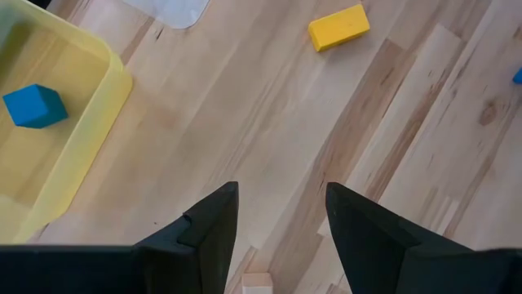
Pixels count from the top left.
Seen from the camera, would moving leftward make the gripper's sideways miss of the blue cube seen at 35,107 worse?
no
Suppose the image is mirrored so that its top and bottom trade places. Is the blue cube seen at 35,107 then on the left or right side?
left
